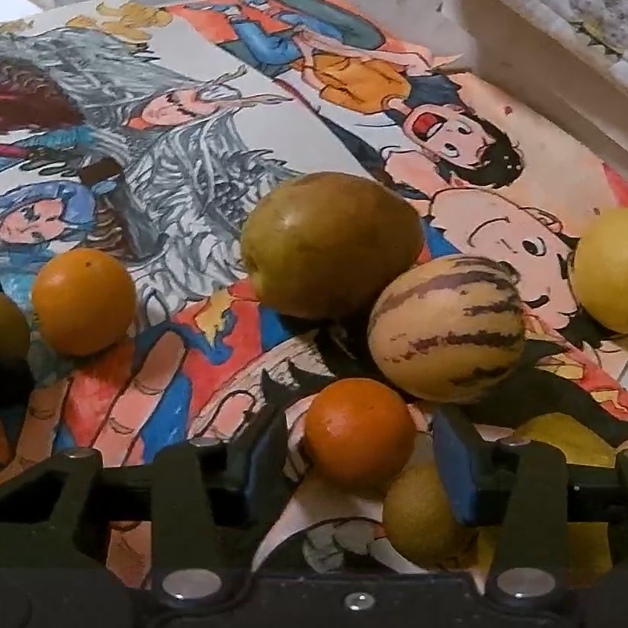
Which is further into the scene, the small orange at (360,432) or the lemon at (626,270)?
lemon
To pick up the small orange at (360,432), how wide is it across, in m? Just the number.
0.03
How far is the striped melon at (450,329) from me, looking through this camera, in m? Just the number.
0.17
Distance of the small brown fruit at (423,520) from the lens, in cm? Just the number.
15
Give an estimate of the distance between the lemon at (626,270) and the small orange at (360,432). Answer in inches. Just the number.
6
